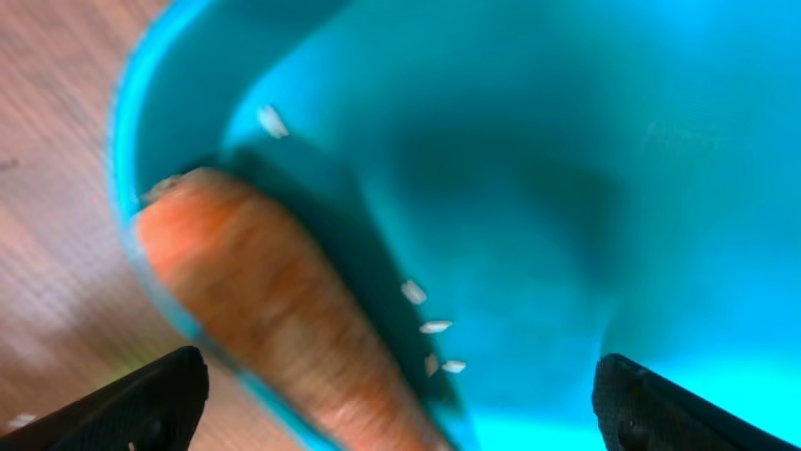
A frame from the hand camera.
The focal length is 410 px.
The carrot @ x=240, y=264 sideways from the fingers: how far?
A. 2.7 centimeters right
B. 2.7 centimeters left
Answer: B.
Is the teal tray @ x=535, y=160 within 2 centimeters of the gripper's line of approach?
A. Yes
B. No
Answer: B.
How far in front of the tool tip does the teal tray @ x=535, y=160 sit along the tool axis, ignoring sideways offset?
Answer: 0.8 centimeters
